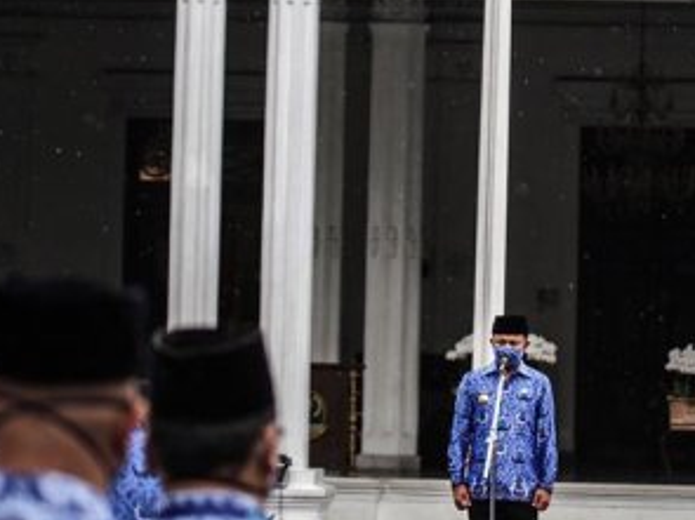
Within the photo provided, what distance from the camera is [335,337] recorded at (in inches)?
1004

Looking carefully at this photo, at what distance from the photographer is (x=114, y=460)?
14.5ft

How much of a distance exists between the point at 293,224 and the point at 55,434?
15.7m

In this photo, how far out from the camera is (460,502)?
16771mm

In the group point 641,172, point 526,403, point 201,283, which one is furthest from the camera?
point 641,172

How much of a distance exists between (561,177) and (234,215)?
10.7ft

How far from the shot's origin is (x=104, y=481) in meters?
4.35

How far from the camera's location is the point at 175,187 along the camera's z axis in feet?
65.5

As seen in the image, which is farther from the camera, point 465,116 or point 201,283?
point 465,116

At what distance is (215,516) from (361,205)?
21.7 m

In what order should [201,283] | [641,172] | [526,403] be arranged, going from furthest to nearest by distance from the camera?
[641,172], [201,283], [526,403]

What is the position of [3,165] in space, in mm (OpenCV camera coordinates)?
(-3460, -954, 29078)

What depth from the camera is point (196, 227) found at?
2000cm

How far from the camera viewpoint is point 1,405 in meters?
4.37

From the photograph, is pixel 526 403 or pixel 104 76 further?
pixel 104 76

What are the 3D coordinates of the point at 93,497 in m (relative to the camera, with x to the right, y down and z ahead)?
(-0.37, 0.34, 4.19)

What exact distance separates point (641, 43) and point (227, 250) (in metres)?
4.57

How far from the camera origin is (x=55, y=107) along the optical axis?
2886 centimetres

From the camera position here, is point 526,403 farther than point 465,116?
No

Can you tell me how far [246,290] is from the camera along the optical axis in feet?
92.4

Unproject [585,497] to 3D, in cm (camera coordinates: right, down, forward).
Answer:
(176, 176, 2125)

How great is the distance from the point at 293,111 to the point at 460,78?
309 inches

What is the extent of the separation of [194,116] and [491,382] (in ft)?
14.3
